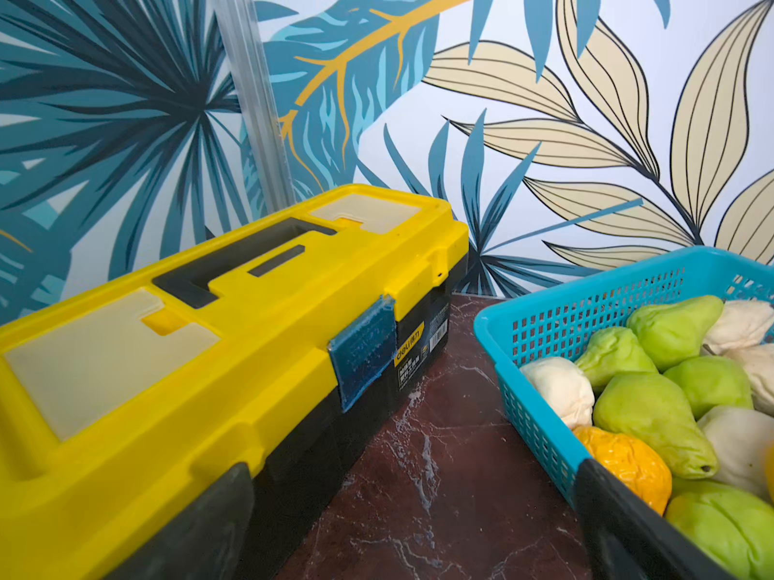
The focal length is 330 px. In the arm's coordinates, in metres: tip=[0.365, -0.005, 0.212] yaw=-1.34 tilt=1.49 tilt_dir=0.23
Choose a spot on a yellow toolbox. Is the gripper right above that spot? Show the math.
Yellow toolbox: pixel (175, 351)
Where the gripper would land: (411, 503)
Error right in the picture ≈ -0.123 m
Error up in the picture ≈ 0.074 m
Picture right, in the arm's axes = (cos(yaw), sin(yaw)) = (cos(-1.34), sin(-1.34)) = (0.229, -0.973)
Picture up, in the arm's axes = (-sin(yaw), cos(yaw)) = (0.973, 0.229)
Move = error right × picture right + error up × picture up = -0.123 × (0.229, -0.973) + 0.074 × (0.973, 0.229) = (0.044, 0.137) m
New position = tip + move = (0.365, -0.005) + (0.044, 0.137) = (0.409, 0.132) m
Distance to move = √(0.044² + 0.137²) = 0.144 m
Lined up (within 0.02 m)? 0.144 ≥ 0.02, so no
